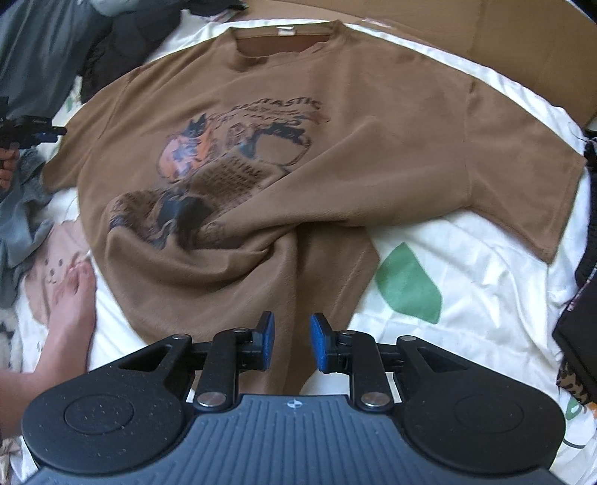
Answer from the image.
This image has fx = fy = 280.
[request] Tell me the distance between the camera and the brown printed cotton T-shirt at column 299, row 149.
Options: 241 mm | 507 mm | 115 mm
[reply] 241 mm
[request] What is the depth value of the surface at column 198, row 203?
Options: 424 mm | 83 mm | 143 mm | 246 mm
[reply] 246 mm
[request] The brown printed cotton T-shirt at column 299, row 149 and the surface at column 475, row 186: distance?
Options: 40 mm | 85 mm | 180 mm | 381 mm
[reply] 180 mm
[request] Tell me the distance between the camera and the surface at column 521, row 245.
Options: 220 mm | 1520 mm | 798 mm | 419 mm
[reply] 220 mm
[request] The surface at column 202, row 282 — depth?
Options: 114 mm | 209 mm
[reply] 209 mm
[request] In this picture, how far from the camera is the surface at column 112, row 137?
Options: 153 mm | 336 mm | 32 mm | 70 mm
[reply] 336 mm
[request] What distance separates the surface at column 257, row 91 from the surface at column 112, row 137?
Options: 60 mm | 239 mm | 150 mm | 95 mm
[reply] 239 mm
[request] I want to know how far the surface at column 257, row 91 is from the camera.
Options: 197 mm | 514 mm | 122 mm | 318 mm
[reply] 318 mm
